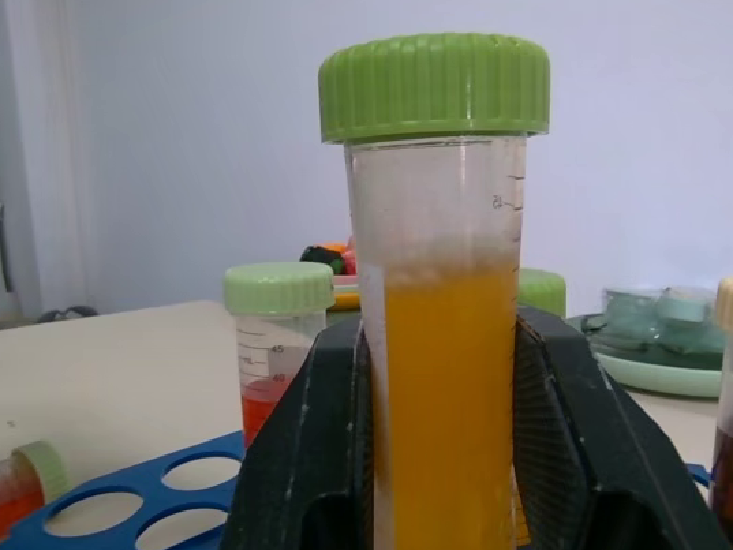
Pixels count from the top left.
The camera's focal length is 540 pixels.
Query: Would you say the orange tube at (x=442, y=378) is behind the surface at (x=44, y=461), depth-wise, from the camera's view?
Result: no
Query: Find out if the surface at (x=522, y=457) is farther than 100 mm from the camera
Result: no
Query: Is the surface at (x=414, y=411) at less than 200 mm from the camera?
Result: yes
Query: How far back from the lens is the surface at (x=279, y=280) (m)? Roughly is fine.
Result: approximately 0.16 m
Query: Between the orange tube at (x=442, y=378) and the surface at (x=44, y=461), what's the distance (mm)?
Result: approximately 246 mm
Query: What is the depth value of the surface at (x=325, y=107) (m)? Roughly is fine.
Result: approximately 0.08 m
